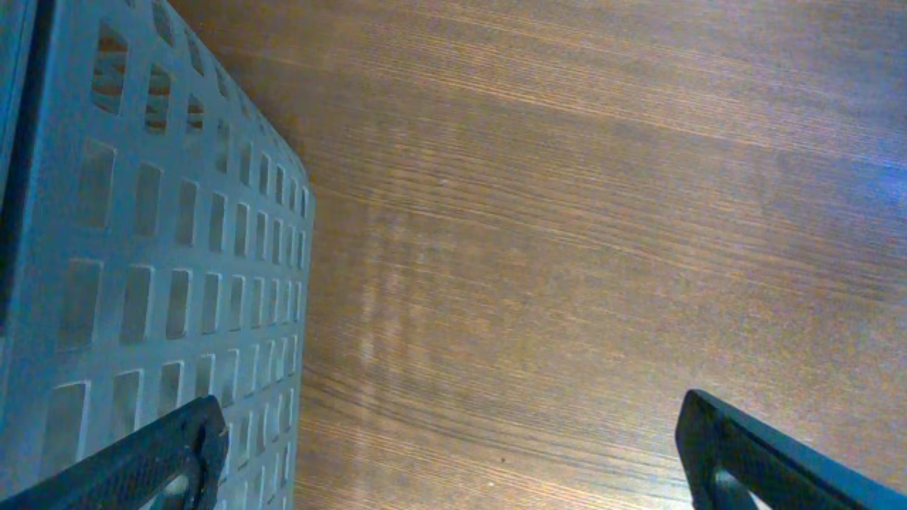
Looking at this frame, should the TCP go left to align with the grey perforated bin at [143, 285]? Yes
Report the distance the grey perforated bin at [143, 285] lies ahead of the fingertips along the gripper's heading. 67 millimetres
